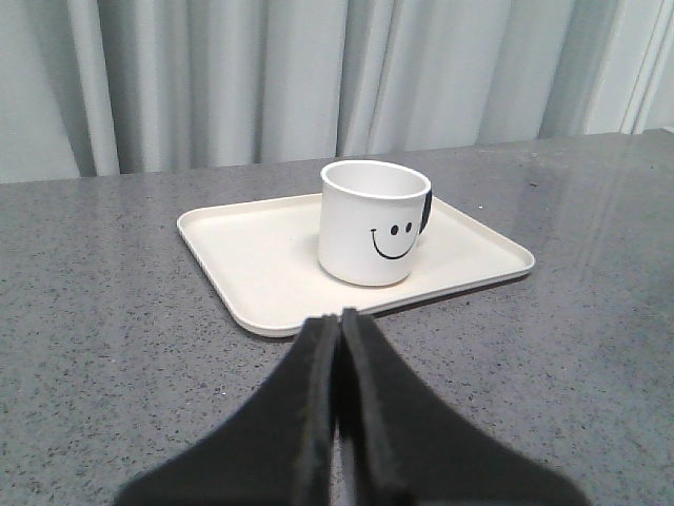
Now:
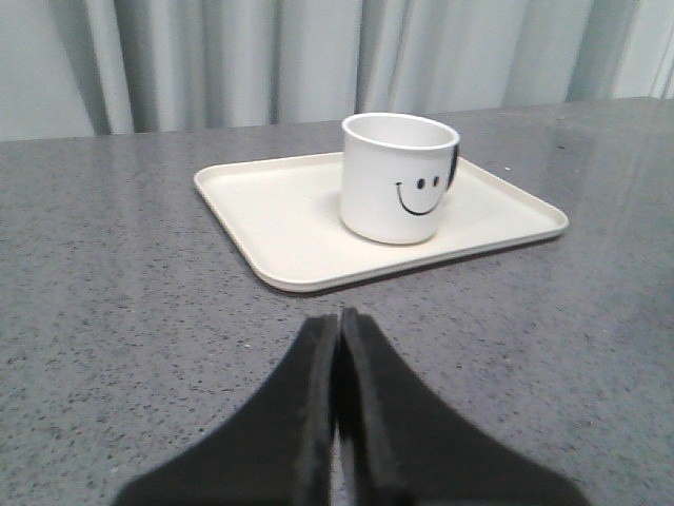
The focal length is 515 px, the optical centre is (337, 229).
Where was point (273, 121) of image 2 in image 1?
[256, 160]
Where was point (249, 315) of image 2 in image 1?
[226, 362]
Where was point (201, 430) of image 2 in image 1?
hidden
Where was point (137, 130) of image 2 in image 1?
[122, 170]
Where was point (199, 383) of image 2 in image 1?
[176, 433]
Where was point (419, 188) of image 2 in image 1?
[393, 234]
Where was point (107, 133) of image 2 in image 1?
[92, 173]
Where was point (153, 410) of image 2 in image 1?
[131, 462]
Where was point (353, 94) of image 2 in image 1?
[334, 131]
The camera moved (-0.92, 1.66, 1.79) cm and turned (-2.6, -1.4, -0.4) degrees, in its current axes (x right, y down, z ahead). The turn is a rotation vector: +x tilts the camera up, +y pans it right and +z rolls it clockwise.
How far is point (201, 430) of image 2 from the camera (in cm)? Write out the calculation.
In image 1: hidden, so can't triangulate
Depth ≈ 25.0 cm
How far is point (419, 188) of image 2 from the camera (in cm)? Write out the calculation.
In image 1: (393, 234)
Lens distortion: small
With the camera's turn undone = (393, 234) rotated by (2.6, 1.4, 0.4) degrees = (406, 211)
Parallax in y = 211 - 188 = 23 px
Pixels from centre = 211 - 229 = -18 px
Depth = (focal length × move down - pixels from centre × move ahead) / parallax = (515 × 1.66 - (-18) × 1.79) / 23 = (854.9 - (-32.22)) / 23 = 887.12 / 23 = 38.6 cm
